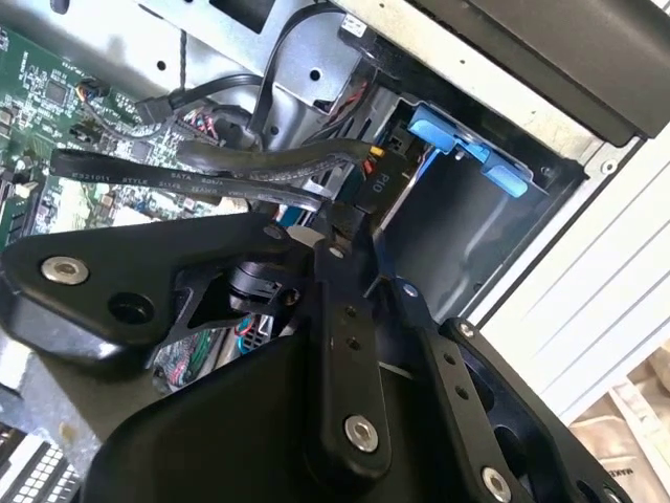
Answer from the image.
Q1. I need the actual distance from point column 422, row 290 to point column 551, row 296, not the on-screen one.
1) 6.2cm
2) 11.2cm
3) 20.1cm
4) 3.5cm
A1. 3

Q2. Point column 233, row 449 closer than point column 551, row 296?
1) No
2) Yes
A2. 2

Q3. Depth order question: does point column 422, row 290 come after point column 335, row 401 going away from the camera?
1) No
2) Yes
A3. 2

